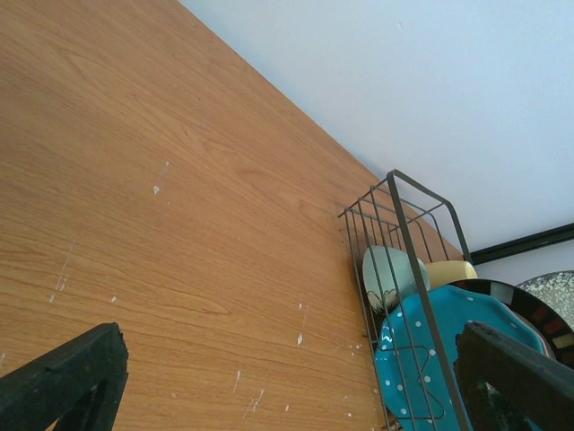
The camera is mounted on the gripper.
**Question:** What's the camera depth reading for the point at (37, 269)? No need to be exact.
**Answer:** The range from the camera to the point at (37, 269) is 23 cm.

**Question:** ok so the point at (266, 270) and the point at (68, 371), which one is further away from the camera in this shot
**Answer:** Comparing the point at (266, 270) with the point at (68, 371), the object at greater depth is the point at (266, 270).

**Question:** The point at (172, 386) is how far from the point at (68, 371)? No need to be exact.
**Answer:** The real-world distance between the point at (68, 371) and the point at (172, 386) is approximately 22 cm.

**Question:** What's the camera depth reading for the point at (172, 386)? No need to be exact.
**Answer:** The picture puts the point at (172, 386) at a depth of 27 cm.

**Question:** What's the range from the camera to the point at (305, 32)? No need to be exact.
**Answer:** The camera sees the point at (305, 32) at a depth of 49 cm.

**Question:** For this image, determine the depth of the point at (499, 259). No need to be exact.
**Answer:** In this image, the depth of the point at (499, 259) is roughly 97 cm.

